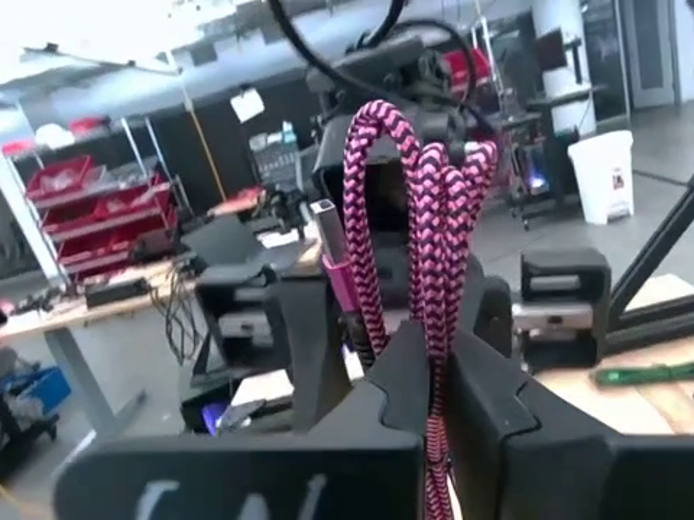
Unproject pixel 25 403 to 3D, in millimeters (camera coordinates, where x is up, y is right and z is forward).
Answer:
(-787, -1746, 2708)

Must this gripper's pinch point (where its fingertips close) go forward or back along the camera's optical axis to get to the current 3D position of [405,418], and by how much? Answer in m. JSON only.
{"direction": "back", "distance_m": 0.045}

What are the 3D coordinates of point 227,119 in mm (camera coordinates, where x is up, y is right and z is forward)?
(1385, -1158, 4738)

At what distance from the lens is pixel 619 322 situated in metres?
0.612

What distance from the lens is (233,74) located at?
15.767 ft

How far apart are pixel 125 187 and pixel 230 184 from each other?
3.107 feet

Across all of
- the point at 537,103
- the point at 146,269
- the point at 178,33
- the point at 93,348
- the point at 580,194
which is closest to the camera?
the point at 146,269

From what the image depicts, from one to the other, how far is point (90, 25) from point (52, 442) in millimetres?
3596

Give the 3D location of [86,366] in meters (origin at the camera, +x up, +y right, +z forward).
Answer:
(-0.570, -1.386, 2.627)

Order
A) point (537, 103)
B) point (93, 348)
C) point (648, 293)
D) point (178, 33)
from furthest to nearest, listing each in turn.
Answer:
point (178, 33), point (93, 348), point (537, 103), point (648, 293)

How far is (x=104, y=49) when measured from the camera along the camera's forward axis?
452.9 cm

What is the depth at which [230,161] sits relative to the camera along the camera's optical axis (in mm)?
4812

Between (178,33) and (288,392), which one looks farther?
(178,33)

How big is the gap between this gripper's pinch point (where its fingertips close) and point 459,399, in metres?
0.030

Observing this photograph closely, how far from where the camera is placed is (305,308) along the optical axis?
0.638 feet

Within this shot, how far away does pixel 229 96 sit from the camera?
4.771m

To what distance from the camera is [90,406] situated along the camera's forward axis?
8.674ft

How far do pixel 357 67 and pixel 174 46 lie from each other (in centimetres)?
518.5

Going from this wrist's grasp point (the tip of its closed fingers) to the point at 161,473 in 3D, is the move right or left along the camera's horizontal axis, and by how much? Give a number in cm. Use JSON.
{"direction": "left", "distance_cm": 3.5}

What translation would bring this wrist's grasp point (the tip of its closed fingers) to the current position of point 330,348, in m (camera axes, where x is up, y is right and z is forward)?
(-0.015, -0.027, 0.078)

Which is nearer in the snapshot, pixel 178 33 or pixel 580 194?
pixel 580 194

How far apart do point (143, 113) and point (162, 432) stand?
3.370 metres

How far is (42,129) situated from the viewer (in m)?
4.687

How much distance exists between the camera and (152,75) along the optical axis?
15.615 feet

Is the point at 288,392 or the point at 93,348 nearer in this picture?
the point at 288,392

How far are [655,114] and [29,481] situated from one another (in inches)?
245.84

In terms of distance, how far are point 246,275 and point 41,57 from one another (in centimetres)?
553.1
